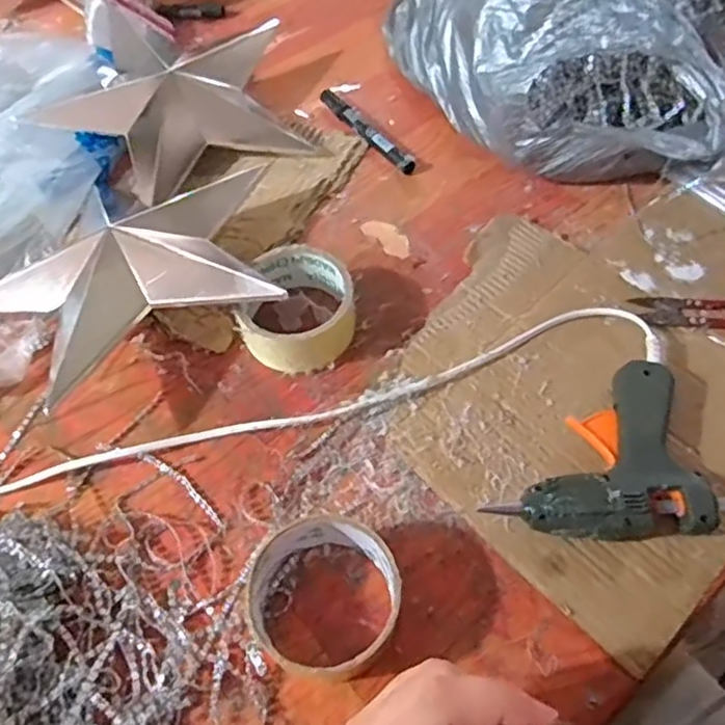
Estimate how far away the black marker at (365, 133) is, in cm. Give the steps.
Opposite edges: (321, 92), (414, 171)
Actual size across the view ≈ 11.4 cm
Apparent size = √((414 - 321)² + (171 - 92)²) = 122 px
Focal length ≈ 640 px
Distance = focal length · actual size / apparent size = 640 · 11.4 / 122 = 59.8 cm
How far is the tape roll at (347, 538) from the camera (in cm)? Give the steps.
Opposite edges: (326, 514), (326, 679)
Actual size across the view ≈ 9.4 cm
Apparent size = 679 - 514 = 165 px
Distance = focal length · actual size / apparent size = 640 · 9.4 / 165 = 36.5 cm
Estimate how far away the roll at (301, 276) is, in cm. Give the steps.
Opposite edges: (293, 244), (293, 375)
Actual size across the view ≈ 9.6 cm
Apparent size = 375 - 244 = 131 px
Distance = focal length · actual size / apparent size = 640 · 9.6 / 131 = 46.9 cm
